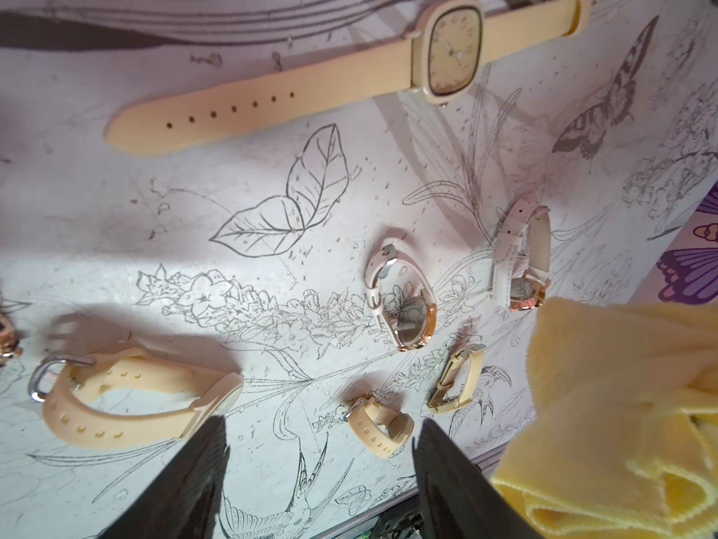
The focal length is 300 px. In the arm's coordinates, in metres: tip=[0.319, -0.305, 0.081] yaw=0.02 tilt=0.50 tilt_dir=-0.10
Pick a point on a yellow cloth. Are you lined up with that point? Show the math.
Yellow cloth: pixel (630, 396)
Where the gripper would land: (256, 309)
Error right in the image ~ 0.106 m
Error up in the image ~ -0.003 m
Image right, in the arm's axes = (cos(yaw), sin(yaw)) = (cos(0.02), sin(0.02)) = (1.000, 0.020)
Image up, in the arm's axes = (-sin(yaw), cos(yaw)) = (-0.020, 1.000)
Move = error right * image right + error up * image up = 0.106 * (1.000, 0.020) + (-0.003) * (-0.020, 1.000) = (0.106, -0.001) m
Target = tip + move = (0.319, -0.305) + (0.106, -0.001) = (0.425, -0.306) m
Distance to move = sqrt(0.106**2 + (-0.001)**2) = 0.106 m
Lined up (within 0.02 m)? 0.106 >= 0.02, so no
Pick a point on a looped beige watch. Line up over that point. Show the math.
Looped beige watch: pixel (129, 396)
Where the gripper would land: (256, 309)
Error right in the image ~ -0.061 m
Error up in the image ~ -0.025 m
Image right, in the arm's axes = (cos(yaw), sin(yaw)) = (cos(0.02), sin(0.02)) = (1.000, 0.020)
Image up, in the arm's axes = (-sin(yaw), cos(yaw)) = (-0.020, 1.000)
Move = error right * image right + error up * image up = -0.061 * (1.000, 0.020) + (-0.025) * (-0.020, 1.000) = (-0.060, -0.026) m
Target = tip + move = (0.319, -0.305) + (-0.060, -0.026) = (0.259, -0.331) m
Distance to move = sqrt((-0.060)**2 + (-0.026)**2) = 0.065 m
Lined up already (within 0.02 m)? 0.065 >= 0.02, so no
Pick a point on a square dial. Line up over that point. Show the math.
Square dial: pixel (455, 50)
Where the gripper would land: (256, 309)
Error right in the image ~ 0.094 m
Error up in the image ~ 0.100 m
Image right, in the arm's axes = (cos(yaw), sin(yaw)) = (cos(0.02), sin(0.02)) = (1.000, 0.020)
Image up, in the arm's axes = (-sin(yaw), cos(yaw)) = (-0.020, 1.000)
Move = error right * image right + error up * image up = 0.094 * (1.000, 0.020) + 0.100 * (-0.020, 1.000) = (0.092, 0.102) m
Target = tip + move = (0.319, -0.305) + (0.092, 0.102) = (0.411, -0.203) m
Distance to move = sqrt(0.092**2 + 0.102**2) = 0.137 m
Lined up already (within 0.02 m)? 0.137 >= 0.02, so no
